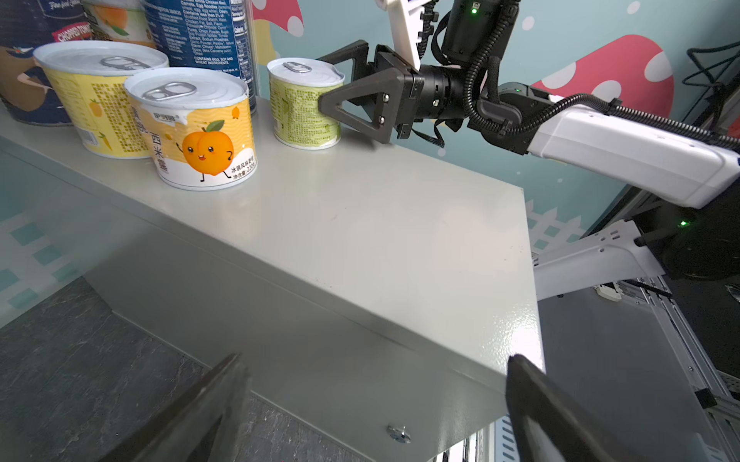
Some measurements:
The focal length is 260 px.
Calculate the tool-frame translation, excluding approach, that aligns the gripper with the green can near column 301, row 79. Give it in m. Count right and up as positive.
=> (-0.064, 0.092)
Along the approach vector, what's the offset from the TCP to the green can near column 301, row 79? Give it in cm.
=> 20.6
